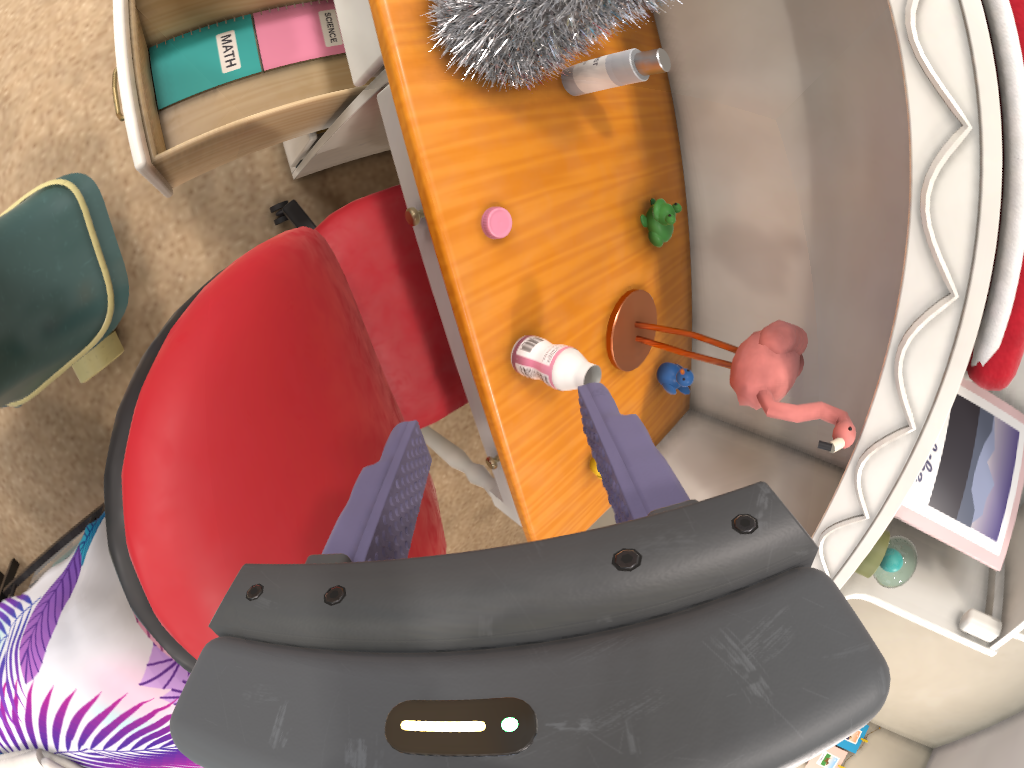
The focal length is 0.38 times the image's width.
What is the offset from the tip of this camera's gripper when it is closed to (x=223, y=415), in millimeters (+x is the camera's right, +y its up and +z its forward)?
(-141, 0, 8)

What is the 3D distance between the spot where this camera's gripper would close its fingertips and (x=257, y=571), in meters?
0.104

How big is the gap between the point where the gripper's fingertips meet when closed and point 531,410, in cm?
34.0

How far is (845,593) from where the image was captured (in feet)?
1.259

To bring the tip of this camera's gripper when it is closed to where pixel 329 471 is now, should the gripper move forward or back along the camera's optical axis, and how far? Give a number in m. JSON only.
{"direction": "forward", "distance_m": 0.084}

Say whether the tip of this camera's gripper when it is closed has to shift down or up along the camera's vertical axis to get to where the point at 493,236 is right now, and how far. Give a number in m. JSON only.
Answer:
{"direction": "up", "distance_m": 0.162}

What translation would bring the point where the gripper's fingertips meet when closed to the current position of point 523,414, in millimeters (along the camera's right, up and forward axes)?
(18, -22, 331)

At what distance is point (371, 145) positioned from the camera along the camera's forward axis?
74.7 cm

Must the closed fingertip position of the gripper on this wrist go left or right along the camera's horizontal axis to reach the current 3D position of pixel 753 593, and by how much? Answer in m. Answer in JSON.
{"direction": "right", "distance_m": 0.038}

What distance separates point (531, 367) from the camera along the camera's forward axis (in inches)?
16.44

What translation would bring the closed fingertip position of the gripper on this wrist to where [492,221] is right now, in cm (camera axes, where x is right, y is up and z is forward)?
(-1.5, 17.5, 20.9)

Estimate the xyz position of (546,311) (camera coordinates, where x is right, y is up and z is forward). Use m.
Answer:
(0.041, 0.086, 0.457)

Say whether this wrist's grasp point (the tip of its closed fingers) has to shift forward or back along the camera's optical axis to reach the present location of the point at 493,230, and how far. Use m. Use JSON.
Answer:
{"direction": "forward", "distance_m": 0.213}

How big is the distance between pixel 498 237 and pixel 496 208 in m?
0.030

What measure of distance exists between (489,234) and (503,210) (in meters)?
0.029

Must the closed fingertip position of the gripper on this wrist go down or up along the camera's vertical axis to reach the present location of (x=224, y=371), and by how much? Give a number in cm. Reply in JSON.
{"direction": "up", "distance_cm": 2.3}

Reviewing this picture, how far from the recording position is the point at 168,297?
2.233ft

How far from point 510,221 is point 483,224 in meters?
0.030

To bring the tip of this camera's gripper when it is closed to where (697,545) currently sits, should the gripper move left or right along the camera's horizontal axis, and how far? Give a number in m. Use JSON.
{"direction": "right", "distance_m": 0.033}

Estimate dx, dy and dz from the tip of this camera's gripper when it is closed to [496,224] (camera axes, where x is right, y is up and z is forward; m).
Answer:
(-0.011, 0.174, 0.213)
